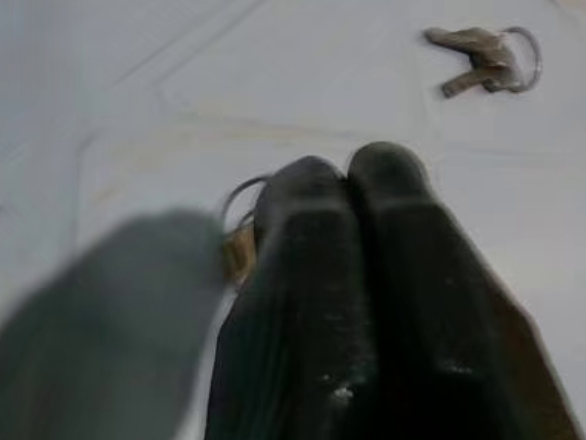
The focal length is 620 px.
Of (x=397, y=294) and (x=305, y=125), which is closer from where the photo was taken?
(x=397, y=294)

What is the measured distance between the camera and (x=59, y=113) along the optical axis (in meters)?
0.115

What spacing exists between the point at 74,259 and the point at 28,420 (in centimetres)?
2.6

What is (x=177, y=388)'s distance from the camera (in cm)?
11.3

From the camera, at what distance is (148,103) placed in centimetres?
12.9

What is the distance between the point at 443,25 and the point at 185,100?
5.18 inches

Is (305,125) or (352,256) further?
(305,125)

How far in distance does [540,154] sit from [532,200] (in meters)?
0.028

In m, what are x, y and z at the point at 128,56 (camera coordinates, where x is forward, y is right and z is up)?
(0.129, -0.035, 0.035)

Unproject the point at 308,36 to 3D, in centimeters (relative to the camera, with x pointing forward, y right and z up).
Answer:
(17.2, 0.4, 5.2)

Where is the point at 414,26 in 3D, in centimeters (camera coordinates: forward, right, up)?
(21.3, 4.3, 6.8)

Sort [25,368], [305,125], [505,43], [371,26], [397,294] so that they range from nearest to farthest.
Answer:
[397,294] → [25,368] → [305,125] → [371,26] → [505,43]

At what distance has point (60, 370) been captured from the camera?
0.330 ft

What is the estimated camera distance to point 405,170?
3.86 inches

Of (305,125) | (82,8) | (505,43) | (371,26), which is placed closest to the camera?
(82,8)

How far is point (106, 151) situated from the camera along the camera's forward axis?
0.119m

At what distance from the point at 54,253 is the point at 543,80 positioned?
23.7cm

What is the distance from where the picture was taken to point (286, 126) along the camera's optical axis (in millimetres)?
154

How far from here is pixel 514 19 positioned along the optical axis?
277mm

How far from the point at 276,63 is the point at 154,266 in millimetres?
68

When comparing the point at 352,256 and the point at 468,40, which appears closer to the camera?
the point at 352,256

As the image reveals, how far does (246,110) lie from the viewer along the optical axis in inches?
5.78
